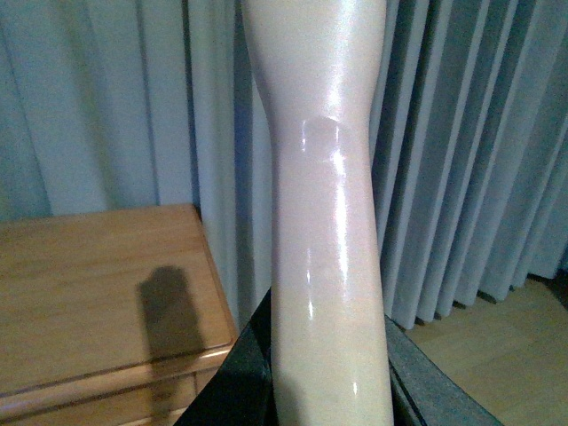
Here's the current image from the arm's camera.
depth of the point at column 314, row 272
Answer:
7.1 cm.
From where this photo was taken, how far away is the pale handle at pixel column 330, row 267?
Answer:
7.1 cm.
Pick the nearer of the point at column 82, row 294 and the point at column 207, row 169.
Answer:
The point at column 82, row 294.
How far does the point at column 258, row 47 lie from the point of view of this shot?
Answer:
9.1 cm.
i need the depth for the point at column 70, row 138
Answer:
62.7 cm.
ok so the point at column 250, row 356 and the point at column 99, row 157, which one is further away from the camera in this shot
Answer:
The point at column 99, row 157.
